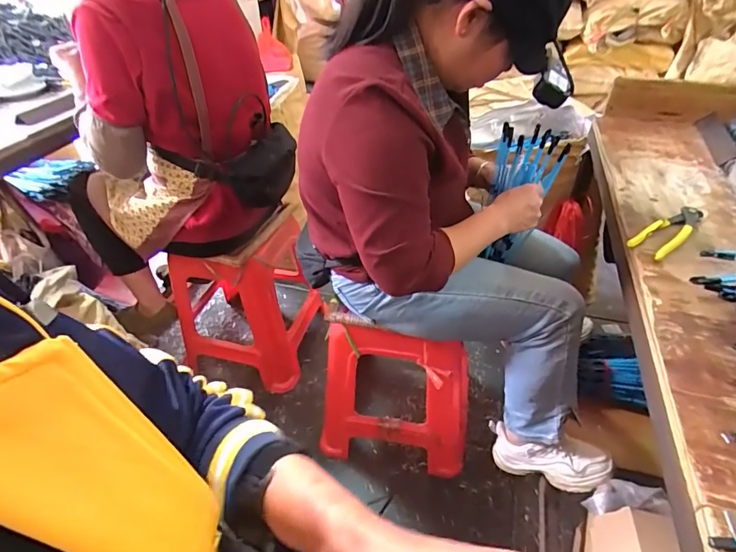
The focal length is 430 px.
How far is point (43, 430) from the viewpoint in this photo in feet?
0.576

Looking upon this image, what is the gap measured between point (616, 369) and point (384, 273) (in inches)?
39.46

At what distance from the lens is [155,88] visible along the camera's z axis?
780 millimetres

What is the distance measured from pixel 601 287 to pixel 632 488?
1.080 metres

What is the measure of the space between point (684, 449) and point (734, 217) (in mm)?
499

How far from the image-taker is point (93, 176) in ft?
3.563

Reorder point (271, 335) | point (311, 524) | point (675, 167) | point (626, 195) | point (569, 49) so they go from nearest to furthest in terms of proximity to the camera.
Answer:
point (311, 524) → point (626, 195) → point (675, 167) → point (271, 335) → point (569, 49)

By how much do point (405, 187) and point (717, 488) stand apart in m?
0.512

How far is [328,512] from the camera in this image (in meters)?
0.259

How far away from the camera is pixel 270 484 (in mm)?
293

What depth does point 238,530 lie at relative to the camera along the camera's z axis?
0.306 meters

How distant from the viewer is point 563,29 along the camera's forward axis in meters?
2.191

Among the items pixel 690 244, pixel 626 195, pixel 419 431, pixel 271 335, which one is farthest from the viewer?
pixel 271 335

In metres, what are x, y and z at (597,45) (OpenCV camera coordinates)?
(1.170, -1.177, 2.196)

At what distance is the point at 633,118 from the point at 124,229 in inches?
49.96

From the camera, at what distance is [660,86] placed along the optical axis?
101.3 cm

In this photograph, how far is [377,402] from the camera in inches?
53.85

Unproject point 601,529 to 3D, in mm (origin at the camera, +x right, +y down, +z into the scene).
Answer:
(437, 475, 806)

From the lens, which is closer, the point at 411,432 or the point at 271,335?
the point at 411,432

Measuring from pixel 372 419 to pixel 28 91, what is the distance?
1.295m

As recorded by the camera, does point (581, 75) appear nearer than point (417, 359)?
No

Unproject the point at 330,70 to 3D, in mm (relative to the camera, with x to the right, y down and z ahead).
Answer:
(-53, -288, 602)

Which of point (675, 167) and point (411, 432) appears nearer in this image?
point (675, 167)
